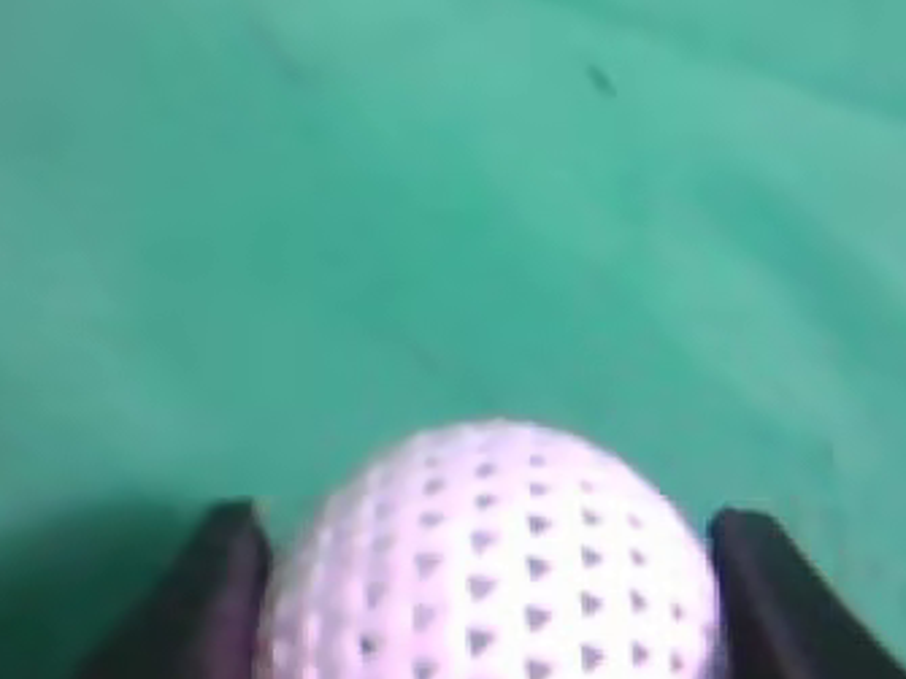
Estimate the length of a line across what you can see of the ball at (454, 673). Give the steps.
Real size: about 3.5 cm
Opposite edges: (260, 673), (723, 673)
Apparent size = 723 - 260 = 463 px
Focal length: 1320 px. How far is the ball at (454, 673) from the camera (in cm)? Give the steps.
Distance = focal length * real size / apparent size = 1320 * 3.5 / 463 = 10.0 cm
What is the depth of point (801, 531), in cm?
19.6
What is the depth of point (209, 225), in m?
0.186
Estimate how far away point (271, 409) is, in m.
0.191
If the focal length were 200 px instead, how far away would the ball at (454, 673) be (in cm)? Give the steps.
Distance = focal length * real size / apparent size = 200 * 3.5 / 463 = 1.5 cm
